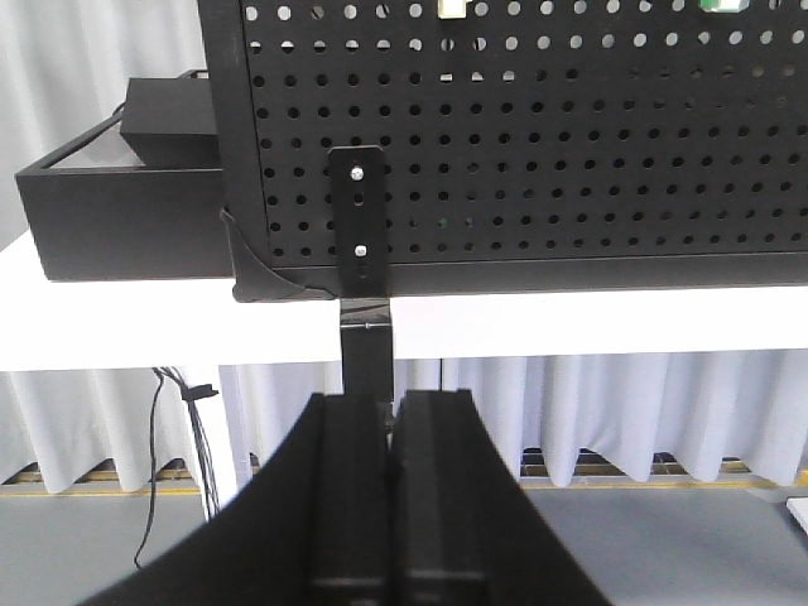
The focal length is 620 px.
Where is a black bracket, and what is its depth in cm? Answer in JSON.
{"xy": [355, 167], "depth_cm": 33.6}
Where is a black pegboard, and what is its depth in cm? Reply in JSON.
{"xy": [604, 129], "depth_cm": 33.2}
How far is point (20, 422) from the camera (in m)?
1.295
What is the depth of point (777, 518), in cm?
128.3
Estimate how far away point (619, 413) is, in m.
1.315
